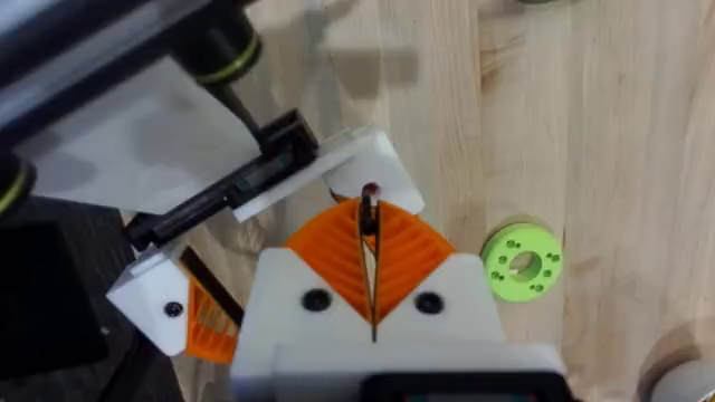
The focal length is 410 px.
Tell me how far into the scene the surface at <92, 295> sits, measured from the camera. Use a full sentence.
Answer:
The surface at <92, 295> lies at roughly 1356 millimetres from the camera.
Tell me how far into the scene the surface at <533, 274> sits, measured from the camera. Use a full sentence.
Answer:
The surface at <533, 274> lies at roughly 449 millimetres from the camera.
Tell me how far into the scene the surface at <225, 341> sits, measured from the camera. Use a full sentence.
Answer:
The surface at <225, 341> lies at roughly 249 millimetres from the camera.
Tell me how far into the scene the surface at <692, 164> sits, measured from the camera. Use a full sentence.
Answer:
The surface at <692, 164> lies at roughly 454 millimetres from the camera.
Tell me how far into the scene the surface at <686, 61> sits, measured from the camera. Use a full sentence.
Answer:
The surface at <686, 61> lies at roughly 416 millimetres from the camera.
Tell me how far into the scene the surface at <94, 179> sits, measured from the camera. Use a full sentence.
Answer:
The surface at <94, 179> lies at roughly 131 millimetres from the camera.
